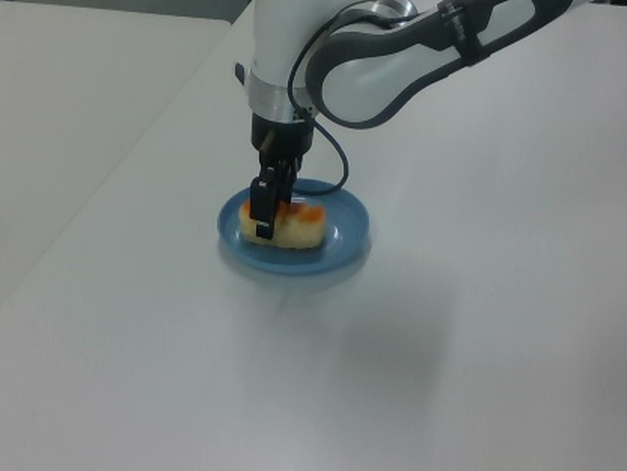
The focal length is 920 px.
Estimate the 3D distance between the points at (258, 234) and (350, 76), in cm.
31.3
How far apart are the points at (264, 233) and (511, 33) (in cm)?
40.6
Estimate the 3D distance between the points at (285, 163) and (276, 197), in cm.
4.1
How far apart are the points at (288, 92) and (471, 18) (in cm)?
23.2
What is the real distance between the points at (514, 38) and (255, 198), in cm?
35.6
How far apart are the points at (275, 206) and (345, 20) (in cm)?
26.7
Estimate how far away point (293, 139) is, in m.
1.057
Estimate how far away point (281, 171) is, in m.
1.094
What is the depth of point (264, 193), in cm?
107.1
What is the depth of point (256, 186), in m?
1.071
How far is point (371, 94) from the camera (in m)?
0.885
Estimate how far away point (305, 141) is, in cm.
106.9
